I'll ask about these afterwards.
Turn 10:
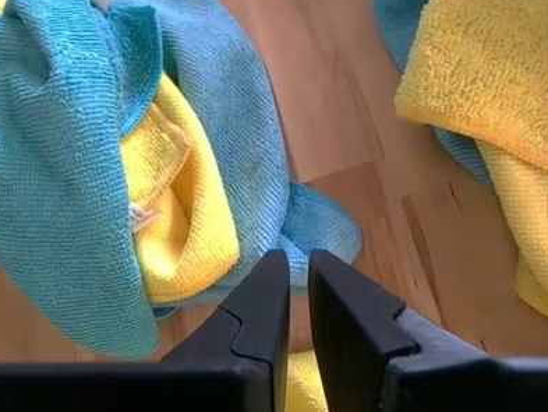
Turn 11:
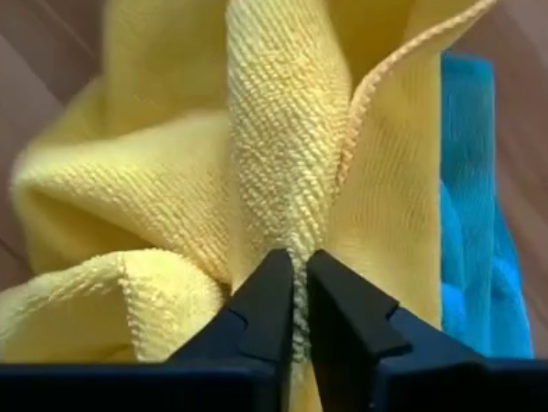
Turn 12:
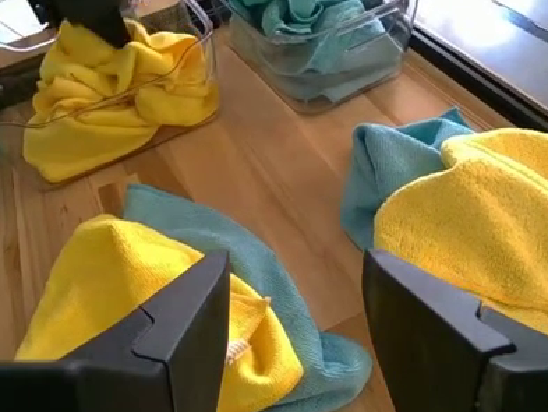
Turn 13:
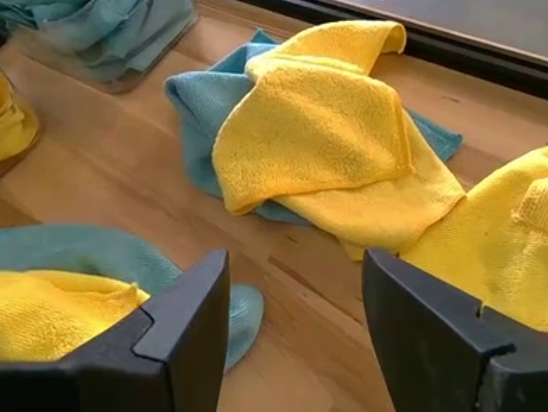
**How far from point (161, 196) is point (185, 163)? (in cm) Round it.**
4 centimeters

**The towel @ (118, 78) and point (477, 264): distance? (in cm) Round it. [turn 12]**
37 centimeters

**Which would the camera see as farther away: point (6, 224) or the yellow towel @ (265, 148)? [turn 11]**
Point (6, 224)

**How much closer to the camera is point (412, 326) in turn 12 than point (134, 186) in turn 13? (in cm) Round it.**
33 centimeters

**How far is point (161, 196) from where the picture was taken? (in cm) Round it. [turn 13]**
40 centimeters

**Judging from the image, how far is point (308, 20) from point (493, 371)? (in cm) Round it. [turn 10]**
24 centimeters

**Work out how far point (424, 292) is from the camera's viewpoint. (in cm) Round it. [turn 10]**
21 centimeters

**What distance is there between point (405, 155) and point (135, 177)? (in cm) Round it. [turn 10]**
13 centimeters

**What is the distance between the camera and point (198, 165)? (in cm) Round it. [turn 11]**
14 centimeters

